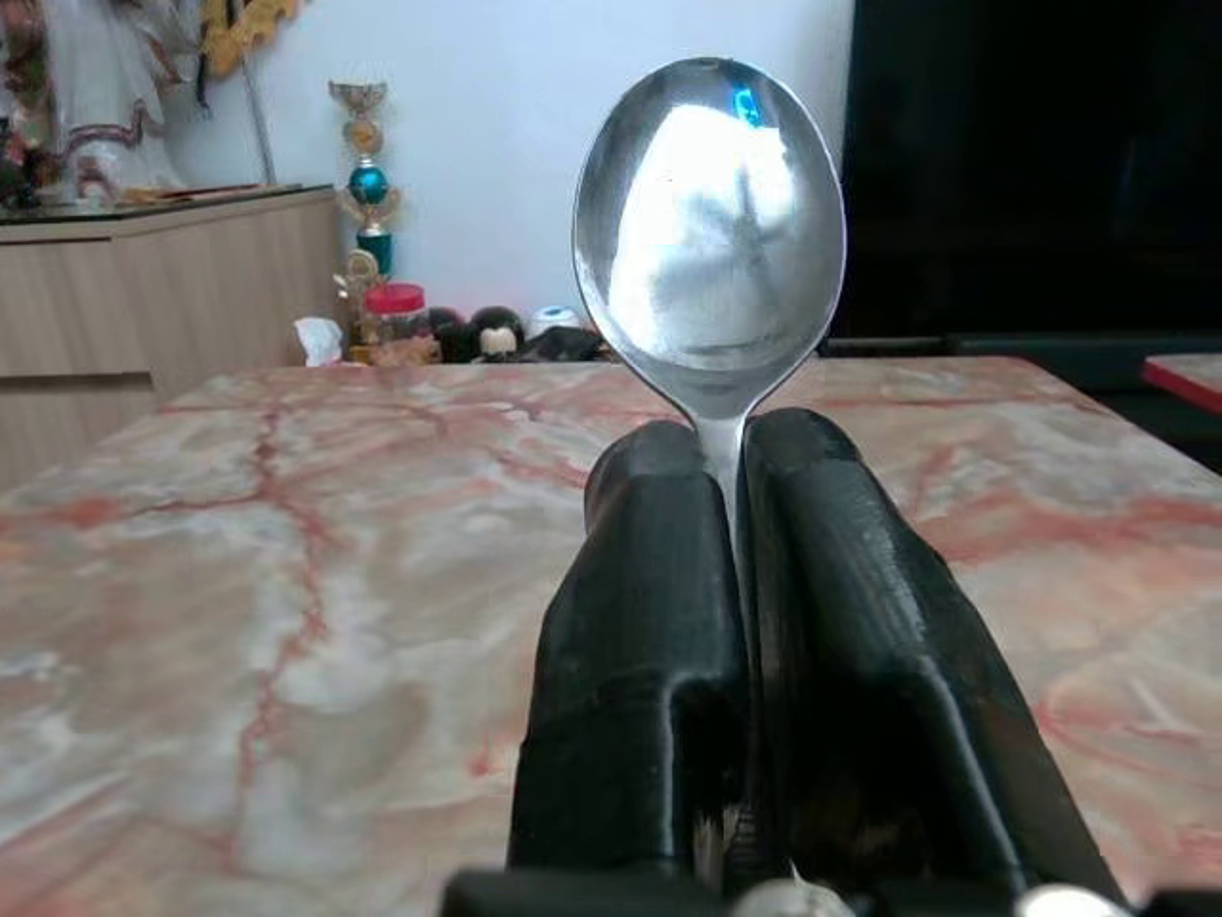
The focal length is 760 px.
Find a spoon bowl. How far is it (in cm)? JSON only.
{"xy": [709, 216], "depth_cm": 11.2}
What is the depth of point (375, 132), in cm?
130.5
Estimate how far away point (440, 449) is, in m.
0.63
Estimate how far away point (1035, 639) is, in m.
0.37
